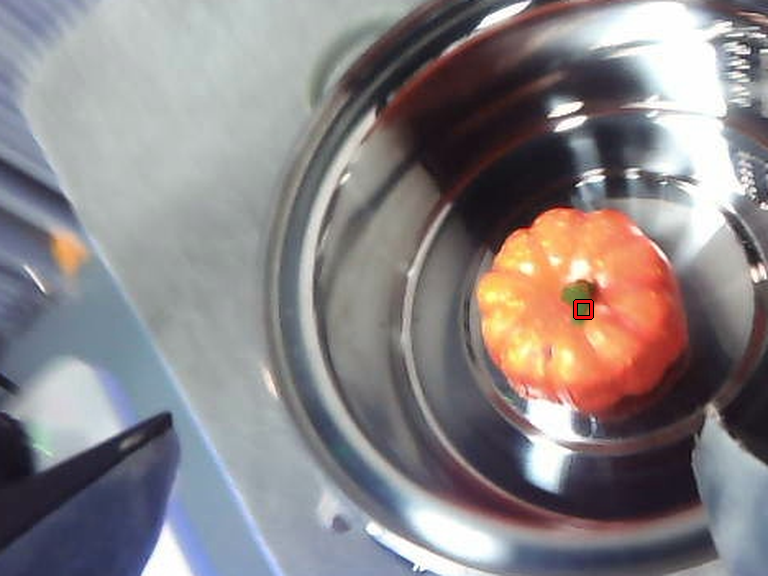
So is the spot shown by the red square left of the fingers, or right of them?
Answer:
Right.
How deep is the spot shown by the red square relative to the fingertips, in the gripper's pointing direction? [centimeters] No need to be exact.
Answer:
Roughly 13 centimeters.
